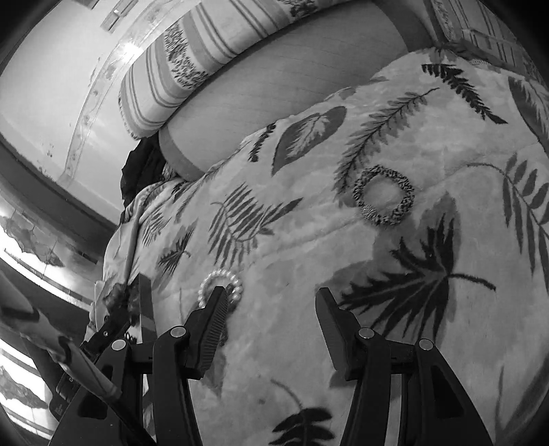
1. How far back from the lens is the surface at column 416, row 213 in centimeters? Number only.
14.9
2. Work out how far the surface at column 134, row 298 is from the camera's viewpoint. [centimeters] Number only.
33.5
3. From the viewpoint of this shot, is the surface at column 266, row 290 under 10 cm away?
no
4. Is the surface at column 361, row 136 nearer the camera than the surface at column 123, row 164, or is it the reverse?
surface at column 361, row 136
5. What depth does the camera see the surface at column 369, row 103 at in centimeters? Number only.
25.2
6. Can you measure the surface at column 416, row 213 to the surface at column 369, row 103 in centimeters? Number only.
21.4
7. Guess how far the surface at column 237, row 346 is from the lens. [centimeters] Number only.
19.5
